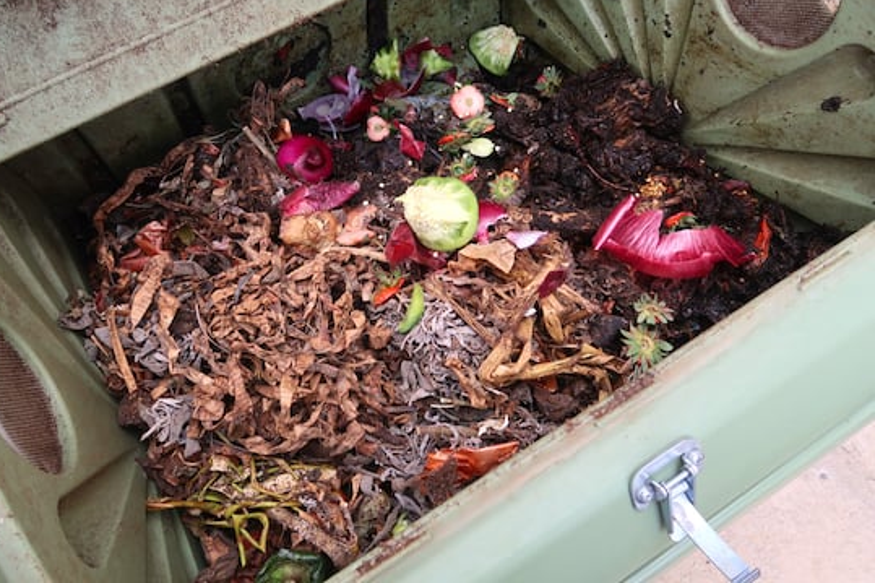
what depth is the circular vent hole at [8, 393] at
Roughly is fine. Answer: 56 centimetres
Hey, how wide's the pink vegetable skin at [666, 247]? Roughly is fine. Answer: 4 centimetres
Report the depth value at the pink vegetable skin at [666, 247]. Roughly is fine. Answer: 68 centimetres
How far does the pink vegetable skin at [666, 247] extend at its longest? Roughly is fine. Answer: 10 centimetres
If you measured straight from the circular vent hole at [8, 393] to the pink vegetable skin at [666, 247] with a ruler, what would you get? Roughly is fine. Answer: 41 centimetres
